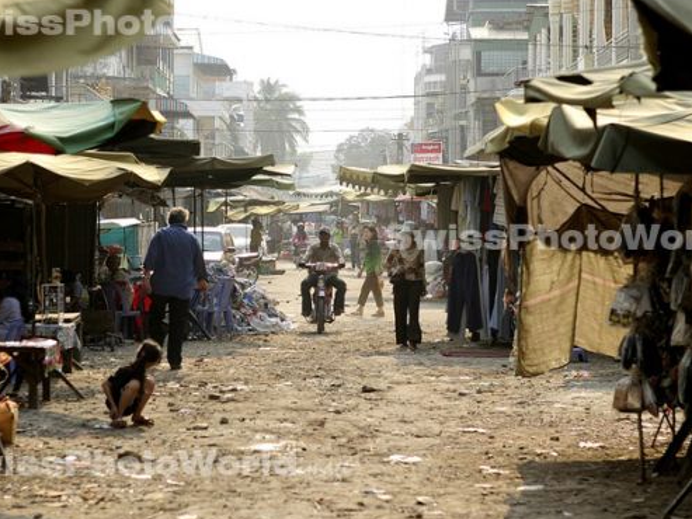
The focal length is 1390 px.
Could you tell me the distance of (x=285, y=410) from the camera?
39.7 feet

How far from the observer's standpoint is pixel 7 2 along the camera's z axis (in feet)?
16.1

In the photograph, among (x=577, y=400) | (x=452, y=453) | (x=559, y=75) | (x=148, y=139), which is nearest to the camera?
(x=559, y=75)

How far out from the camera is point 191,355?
17357 millimetres

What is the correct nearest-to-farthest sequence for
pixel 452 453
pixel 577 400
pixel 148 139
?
pixel 452 453, pixel 577 400, pixel 148 139

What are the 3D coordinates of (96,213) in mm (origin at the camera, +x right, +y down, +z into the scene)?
(-3524, -643, 19559)

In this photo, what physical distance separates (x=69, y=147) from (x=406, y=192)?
17.0 m

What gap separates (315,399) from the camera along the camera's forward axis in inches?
511

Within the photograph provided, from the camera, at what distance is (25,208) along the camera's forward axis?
695 inches

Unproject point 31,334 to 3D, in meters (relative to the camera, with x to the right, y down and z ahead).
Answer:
(-2.93, 0.70, 12.90)

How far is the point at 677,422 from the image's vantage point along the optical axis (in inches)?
440

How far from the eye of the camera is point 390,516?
749 centimetres

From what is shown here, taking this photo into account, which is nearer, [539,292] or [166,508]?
[166,508]

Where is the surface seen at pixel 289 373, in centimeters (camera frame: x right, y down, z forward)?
(-62, 126, 1526)

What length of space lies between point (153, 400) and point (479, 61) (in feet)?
210

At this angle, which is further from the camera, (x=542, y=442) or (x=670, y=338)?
(x=542, y=442)

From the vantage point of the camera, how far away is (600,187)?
10759 millimetres

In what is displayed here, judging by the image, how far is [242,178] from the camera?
21.3 meters

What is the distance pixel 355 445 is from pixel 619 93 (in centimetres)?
431

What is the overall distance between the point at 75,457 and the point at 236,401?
334 cm

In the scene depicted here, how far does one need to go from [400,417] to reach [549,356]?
2.01 meters

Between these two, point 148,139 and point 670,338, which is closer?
point 670,338

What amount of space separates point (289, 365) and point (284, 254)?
142 ft
